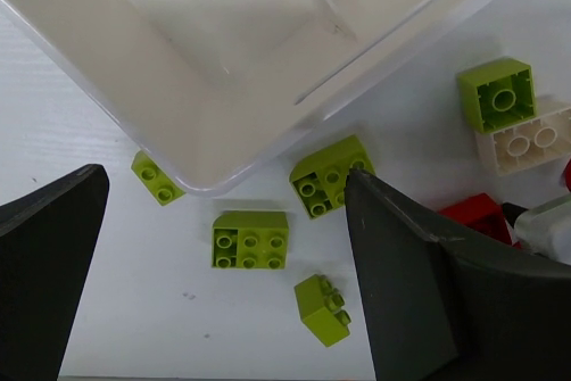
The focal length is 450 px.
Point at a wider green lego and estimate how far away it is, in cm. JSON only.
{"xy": [319, 177], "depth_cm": 26.1}
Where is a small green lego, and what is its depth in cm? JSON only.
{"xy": [250, 238], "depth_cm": 27.0}
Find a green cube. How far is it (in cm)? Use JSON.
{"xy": [156, 181], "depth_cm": 25.7}
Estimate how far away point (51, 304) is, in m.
0.11
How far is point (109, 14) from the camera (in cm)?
20.9
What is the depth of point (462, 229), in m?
0.09
